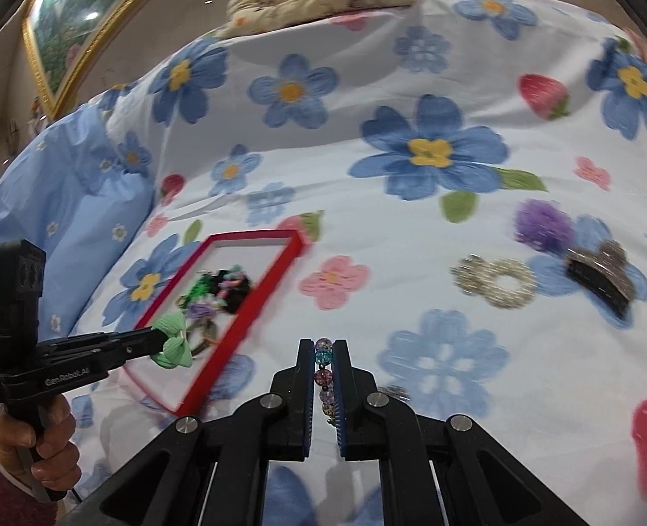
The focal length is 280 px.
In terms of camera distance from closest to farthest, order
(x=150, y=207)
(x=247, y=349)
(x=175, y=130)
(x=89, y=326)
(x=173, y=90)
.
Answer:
1. (x=247, y=349)
2. (x=89, y=326)
3. (x=173, y=90)
4. (x=175, y=130)
5. (x=150, y=207)

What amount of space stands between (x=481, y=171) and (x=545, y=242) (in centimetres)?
17.8

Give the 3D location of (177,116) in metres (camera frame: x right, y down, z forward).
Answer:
(-0.364, -0.374, 0.550)

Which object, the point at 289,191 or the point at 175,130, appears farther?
the point at 175,130

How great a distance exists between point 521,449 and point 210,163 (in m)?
0.769

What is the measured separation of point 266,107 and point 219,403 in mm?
540

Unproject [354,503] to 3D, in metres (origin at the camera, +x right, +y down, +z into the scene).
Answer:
(0.022, 0.160, 0.131)

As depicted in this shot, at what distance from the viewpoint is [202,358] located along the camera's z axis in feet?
0.972

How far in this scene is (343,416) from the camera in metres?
0.070

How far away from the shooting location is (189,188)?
656 mm

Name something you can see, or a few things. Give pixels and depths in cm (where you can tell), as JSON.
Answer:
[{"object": "blue pillow", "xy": [68, 219]}, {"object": "coloured bead bracelet", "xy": [323, 363]}, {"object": "purple pompom tie", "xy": [541, 224]}, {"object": "bow", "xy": [173, 342], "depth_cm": 17.8}, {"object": "tray", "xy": [234, 327], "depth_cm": 28.8}]

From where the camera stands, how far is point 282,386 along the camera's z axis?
86 millimetres

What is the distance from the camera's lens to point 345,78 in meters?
0.453

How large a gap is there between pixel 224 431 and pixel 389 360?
0.609 ft

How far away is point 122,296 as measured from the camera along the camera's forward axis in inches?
19.44

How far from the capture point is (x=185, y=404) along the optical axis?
0.225 m

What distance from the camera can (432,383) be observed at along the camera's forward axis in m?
0.194

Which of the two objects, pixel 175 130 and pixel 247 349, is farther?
pixel 175 130
